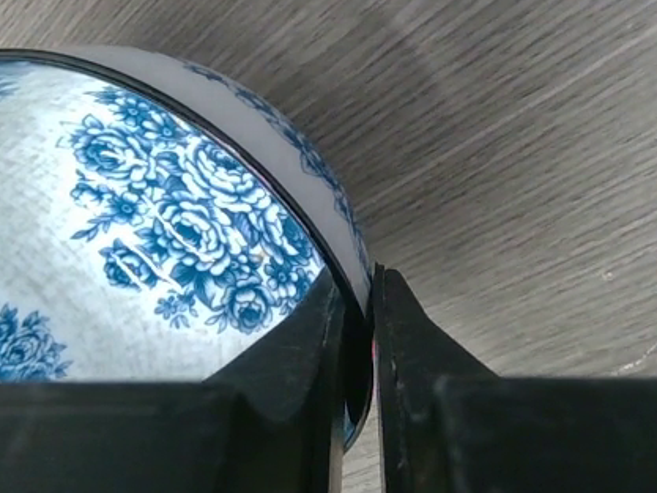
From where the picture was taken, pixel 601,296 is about 6 inches away.
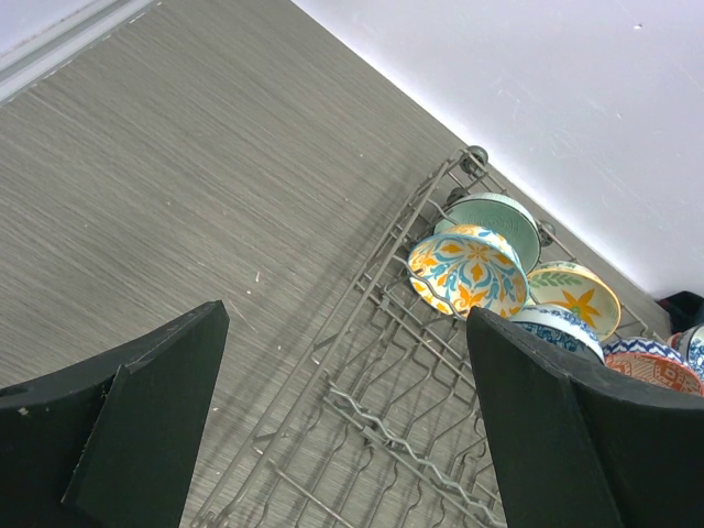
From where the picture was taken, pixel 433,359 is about 18 inches away.
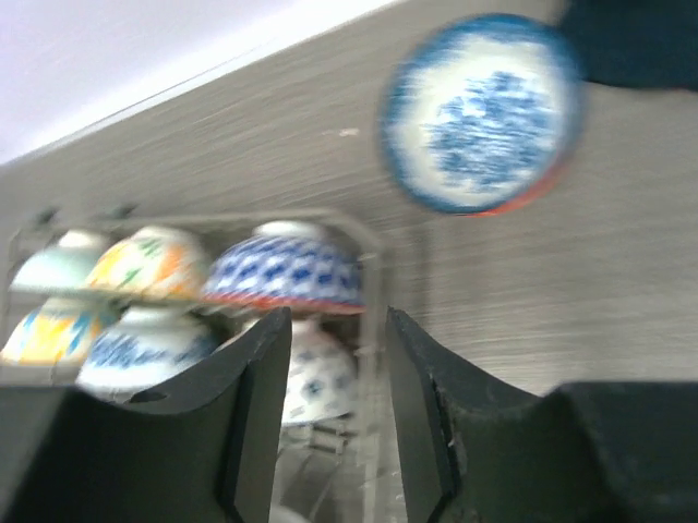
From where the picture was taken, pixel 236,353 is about 4 inches away.
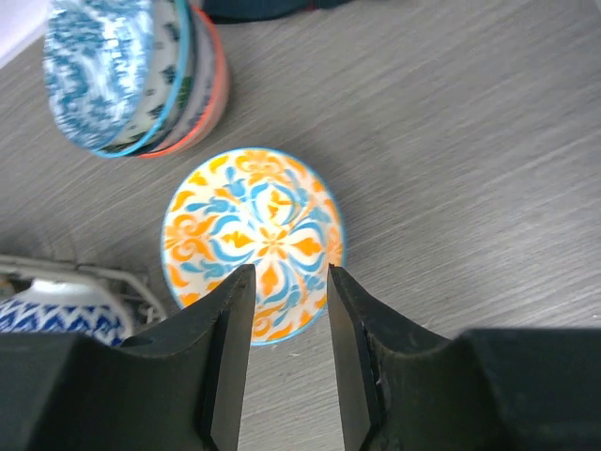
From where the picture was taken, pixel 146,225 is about 13 inches away.
